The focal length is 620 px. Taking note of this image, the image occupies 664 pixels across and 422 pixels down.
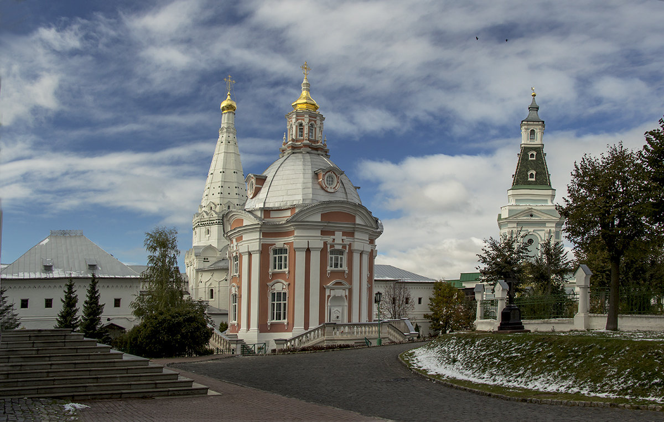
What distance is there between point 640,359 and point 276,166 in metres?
33.9

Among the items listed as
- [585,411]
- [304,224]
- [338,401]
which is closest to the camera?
[585,411]

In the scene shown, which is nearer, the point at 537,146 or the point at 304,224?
the point at 304,224

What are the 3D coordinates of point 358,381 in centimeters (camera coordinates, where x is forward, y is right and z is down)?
(1844, 80, 511)

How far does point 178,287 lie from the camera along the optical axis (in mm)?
48344

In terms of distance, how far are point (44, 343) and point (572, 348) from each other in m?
13.5

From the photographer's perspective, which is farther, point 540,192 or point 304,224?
point 540,192

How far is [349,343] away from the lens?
34.8 meters

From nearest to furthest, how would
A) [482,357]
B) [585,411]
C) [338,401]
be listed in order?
1. [585,411]
2. [338,401]
3. [482,357]

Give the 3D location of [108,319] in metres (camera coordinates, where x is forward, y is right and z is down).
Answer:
(60.00, -21.83, 10.58)

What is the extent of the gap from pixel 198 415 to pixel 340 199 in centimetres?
3049

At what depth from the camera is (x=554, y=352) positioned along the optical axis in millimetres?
15930

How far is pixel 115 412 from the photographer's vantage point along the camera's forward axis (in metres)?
12.6

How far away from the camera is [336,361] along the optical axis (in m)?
24.1

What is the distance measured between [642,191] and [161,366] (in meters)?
17.7

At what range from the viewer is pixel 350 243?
41.7m

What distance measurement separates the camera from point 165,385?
15148 millimetres

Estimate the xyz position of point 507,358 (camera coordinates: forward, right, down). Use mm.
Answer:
(17141, 4881, 4102)

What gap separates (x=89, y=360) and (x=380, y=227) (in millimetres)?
31641

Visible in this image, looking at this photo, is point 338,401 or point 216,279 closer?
point 338,401

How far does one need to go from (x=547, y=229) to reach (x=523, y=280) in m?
37.0

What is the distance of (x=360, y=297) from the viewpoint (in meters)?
42.2

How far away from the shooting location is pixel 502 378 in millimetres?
16188
